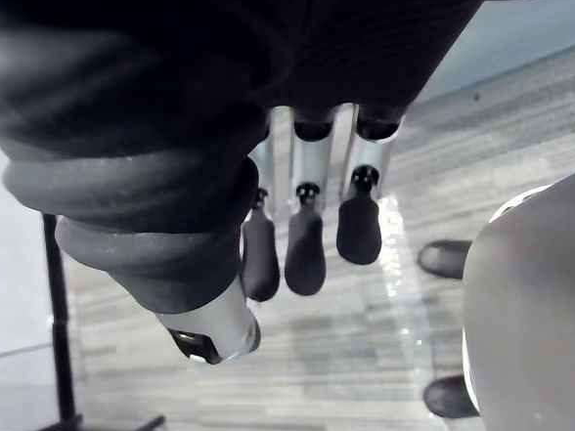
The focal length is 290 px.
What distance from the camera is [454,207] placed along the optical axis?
53.5 cm

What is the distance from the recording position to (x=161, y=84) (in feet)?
0.145

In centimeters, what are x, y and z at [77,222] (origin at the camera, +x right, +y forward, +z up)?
(-4.3, 6.0, -0.1)

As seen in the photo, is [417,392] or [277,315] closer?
[417,392]

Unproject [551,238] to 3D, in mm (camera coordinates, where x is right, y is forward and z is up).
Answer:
(148, 168, -13)

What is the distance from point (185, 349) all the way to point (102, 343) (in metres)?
1.088

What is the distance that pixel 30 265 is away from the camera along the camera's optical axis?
971 millimetres

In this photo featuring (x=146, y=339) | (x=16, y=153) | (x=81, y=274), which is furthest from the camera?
(x=81, y=274)

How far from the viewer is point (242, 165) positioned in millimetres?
66

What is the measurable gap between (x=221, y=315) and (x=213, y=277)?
0.038 meters

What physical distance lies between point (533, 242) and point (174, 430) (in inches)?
37.75

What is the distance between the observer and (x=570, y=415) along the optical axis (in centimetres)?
14.5

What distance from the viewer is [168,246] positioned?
0.214ft

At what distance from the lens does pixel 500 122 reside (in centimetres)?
51.8

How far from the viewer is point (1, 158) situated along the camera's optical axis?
97.5 cm

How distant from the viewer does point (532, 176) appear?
19.39 inches

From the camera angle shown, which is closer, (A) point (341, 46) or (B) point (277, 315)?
(A) point (341, 46)

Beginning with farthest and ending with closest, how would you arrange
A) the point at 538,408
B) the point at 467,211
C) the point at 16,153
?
1. the point at 467,211
2. the point at 538,408
3. the point at 16,153

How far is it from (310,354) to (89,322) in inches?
32.84

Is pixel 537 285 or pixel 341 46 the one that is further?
pixel 537 285

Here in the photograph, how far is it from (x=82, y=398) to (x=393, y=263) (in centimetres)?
115.0

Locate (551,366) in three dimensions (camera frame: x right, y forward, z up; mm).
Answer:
(141, 156, -81)

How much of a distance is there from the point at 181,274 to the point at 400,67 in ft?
0.237
